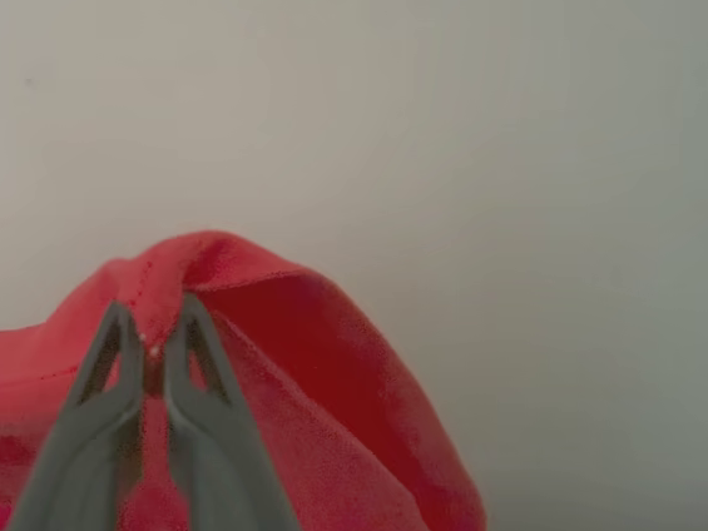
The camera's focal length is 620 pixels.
<question>How far from the camera would you say the surface at x=570, y=268 is? Roughly is fine.</question>
<answer>I'd estimate 310 millimetres.</answer>
<question>What is the depth value of the surface at x=256, y=504? Roughly is fine.</question>
<answer>Estimated at 66 millimetres.</answer>
<question>Can you tell me which is farther away, the surface at x=483, y=318 or the surface at x=263, y=21?</question>
<answer>That would be the surface at x=483, y=318.</answer>
<question>Range to the surface at x=435, y=102? Roughly is fine.</question>
<answer>It's 275 millimetres away.</answer>
